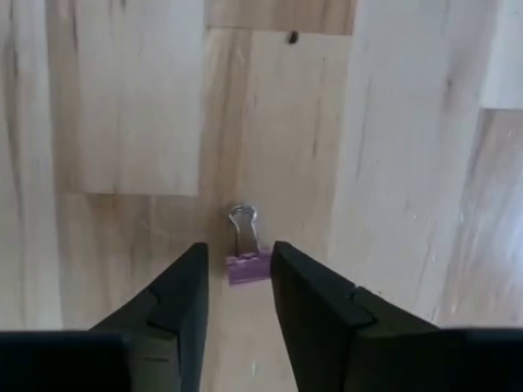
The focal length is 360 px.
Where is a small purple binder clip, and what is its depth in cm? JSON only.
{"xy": [246, 265], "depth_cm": 11.6}
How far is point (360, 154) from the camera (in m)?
0.111
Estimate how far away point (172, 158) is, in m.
0.108
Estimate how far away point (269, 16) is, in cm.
10.1
